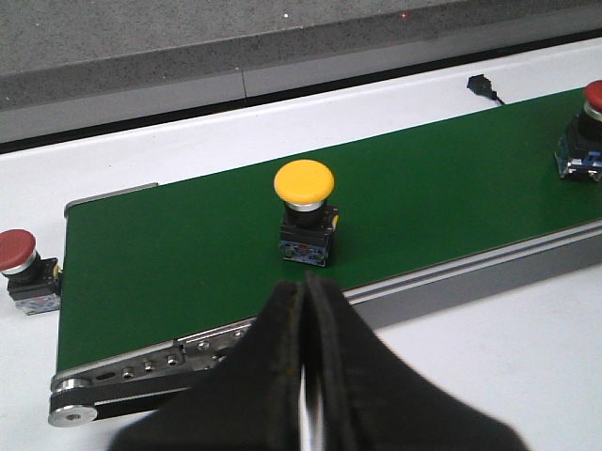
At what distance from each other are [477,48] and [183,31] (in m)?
0.383

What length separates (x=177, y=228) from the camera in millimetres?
373

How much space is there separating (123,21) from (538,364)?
55.5cm

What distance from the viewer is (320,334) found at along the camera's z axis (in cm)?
8.6

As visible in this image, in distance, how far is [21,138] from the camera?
1.809 ft

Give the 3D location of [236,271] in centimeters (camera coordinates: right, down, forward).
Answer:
(-4.8, 4.8, 34.2)

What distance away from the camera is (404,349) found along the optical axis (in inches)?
14.65

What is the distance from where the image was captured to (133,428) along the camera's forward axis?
54 millimetres

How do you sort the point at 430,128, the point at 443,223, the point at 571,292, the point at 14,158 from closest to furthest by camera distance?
the point at 443,223, the point at 571,292, the point at 430,128, the point at 14,158

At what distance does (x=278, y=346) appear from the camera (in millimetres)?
79

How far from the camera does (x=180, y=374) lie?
0.309 meters

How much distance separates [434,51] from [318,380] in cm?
59.7

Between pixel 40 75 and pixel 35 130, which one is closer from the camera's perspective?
pixel 40 75

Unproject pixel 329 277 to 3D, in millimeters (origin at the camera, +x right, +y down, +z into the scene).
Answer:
(20, 51, 334)

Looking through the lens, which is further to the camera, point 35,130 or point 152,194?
point 35,130

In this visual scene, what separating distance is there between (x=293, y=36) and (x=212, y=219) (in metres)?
0.269

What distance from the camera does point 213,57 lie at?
0.532 metres

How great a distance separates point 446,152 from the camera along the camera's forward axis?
41.8cm

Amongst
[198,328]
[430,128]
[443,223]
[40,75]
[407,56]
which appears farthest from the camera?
[407,56]

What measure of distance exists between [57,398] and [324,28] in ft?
1.471

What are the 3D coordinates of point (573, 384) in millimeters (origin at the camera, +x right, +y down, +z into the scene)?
(201, 132, 347)

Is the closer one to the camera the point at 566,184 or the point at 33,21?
the point at 566,184

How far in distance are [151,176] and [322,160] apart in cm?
20.7
